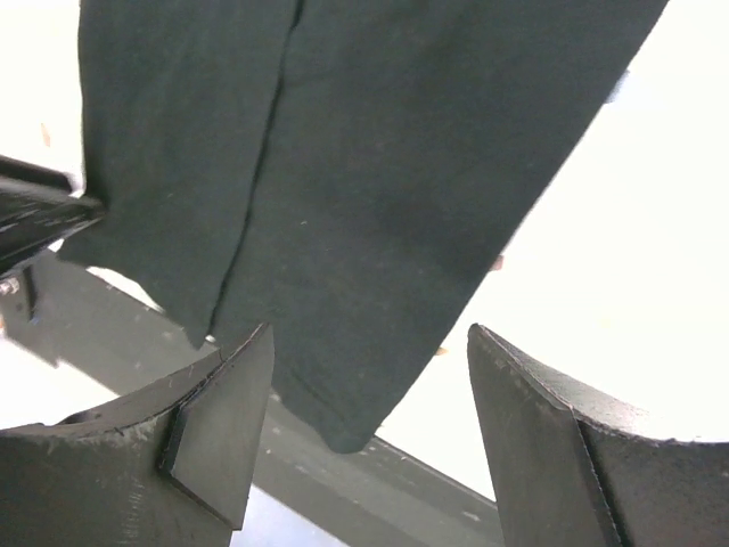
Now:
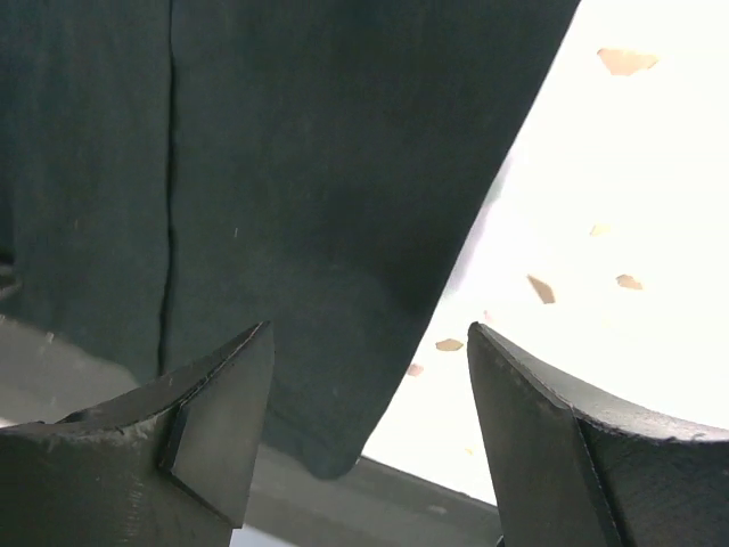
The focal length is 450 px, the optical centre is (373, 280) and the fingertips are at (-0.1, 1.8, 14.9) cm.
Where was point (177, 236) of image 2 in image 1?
[252, 217]
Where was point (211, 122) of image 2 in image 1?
[302, 130]
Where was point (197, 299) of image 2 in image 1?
[257, 274]
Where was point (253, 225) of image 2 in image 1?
[319, 219]
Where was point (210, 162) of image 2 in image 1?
[294, 161]
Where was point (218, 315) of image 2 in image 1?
[272, 291]
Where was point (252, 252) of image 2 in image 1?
[313, 241]
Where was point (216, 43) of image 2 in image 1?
[320, 70]
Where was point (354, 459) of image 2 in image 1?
[368, 438]
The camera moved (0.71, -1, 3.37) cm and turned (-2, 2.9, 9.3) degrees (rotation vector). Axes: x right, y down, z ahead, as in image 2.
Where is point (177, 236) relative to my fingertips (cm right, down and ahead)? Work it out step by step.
In image 1: (252, 217)
Lens distortion: small
Without the rotation = (252, 217) rotated by (2, -2.9, -9.3) degrees = (217, 223)
Disparity in x = 217 - 177 = 40 px
Pixels from centre = 217 - 373 = -156 px
Depth = (focal length × move right - pixels from centre × move ahead) / disparity = (450 × 0.71 - (-156) × 3.37) / 40 = (319.5 - (-525.72)) / 40 = 845.22 / 40 = 21.1 cm
Right of the camera = (x - centre x) × depth / focal length = (177 - 373) × 21.1 / 450 = -9.2 cm
Down from the camera = (y - centre y) × depth / focal length = (236 - 280) × 21.1 / 450 = -2.1 cm
Offset = (right, down, depth) - fingertips = (-9.2, -2.1, 21.1) - (-0.1, 1.8, 14.9) = (-9.1, -3.9, 6.2) cm
Between the fingers? no
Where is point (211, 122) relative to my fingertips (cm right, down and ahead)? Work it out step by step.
In image 1: (302, 130)
Lens distortion: small
Without the rotation = (302, 130) rotated by (2, -2.9, -9.3) degrees = (252, 126)
Disparity in x = 252 - 211 = 41 px
Pixels from centre = 252 - 373 = -121 px
Depth = (focal length × move right - pixels from centre × move ahead) / disparity = (450 × 0.71 - (-121) × 3.37) / 41 = (319.5 - (-407.77)) / 41 = 727.27 / 41 = 17.7 cm
Right of the camera = (x - centre x) × depth / focal length = (211 - 373) × 17.7 / 450 = -6.4 cm
Down from the camera = (y - centre y) × depth / focal length = (122 - 280) × 17.7 / 450 = -6.2 cm
Offset = (right, down, depth) - fingertips = (-6.4, -6.2, 17.7) - (-0.1, 1.8, 14.9) = (-6.3, -8.0, 2.8) cm
Between the fingers? no
